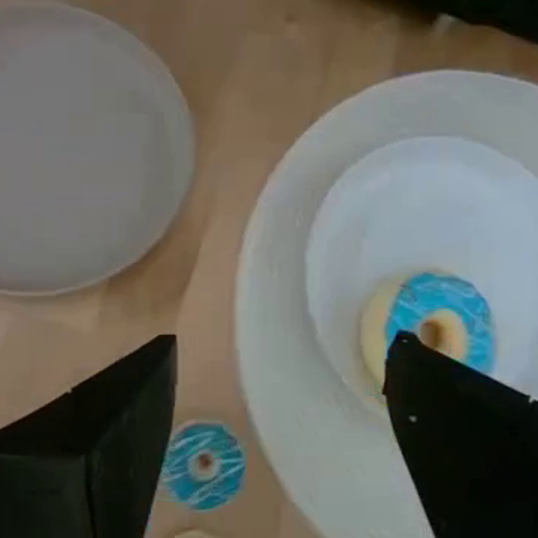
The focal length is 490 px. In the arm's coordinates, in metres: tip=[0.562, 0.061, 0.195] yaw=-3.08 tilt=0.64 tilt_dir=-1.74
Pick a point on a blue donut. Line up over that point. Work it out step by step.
Blue donut: at (203, 440)
Spot straight below the gripper: (192, 390)
Error right in the image ≈ 0.005 m
Error up in the image ≈ -0.028 m
Image right, in the arm's axes = (cos(yaw), sin(yaw)) = (cos(-3.08), sin(-3.08)) = (-0.998, -0.062)
Image up, in the arm's axes = (-sin(yaw), cos(yaw)) = (0.062, -0.998)
Move = error right × image right + error up × image up = 0.005 × (-0.998, -0.062) + (-0.028) × (0.062, -0.998) = (-0.007, 0.028) m
New position = tip + move = (0.562, 0.061) + (-0.007, 0.028) = (0.555, 0.089) m
Length of the move = √((-0.007)² + 0.028²) = 0.029 m
Lined up before moving (within 0.02 m)? 0.029 ≥ 0.02, so no
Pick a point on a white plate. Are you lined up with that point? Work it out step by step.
White plate: at (35, 135)
Spot straight below the gripper: (192, 390)
Error right in the image ≈ -0.104 m
Error up in the image ≈ 0.158 m
Image right, in the arm's axes = (cos(yaw), sin(yaw)) = (cos(-3.08), sin(-3.08)) = (-0.998, -0.062)
Image up, in the arm's axes = (-sin(yaw), cos(yaw)) = (0.062, -0.998)
Move = error right × image right + error up × image up = -0.104 × (-0.998, -0.062) + 0.158 × (0.062, -0.998) = (0.114, -0.151) m
New position = tip + move = (0.562, 0.061) + (0.114, -0.151) = (0.676, -0.090) m
Length of the move = √(0.114² + (-0.151)²) = 0.189 m
Lined up (within 0.02 m)? 0.189 ≥ 0.02, so no
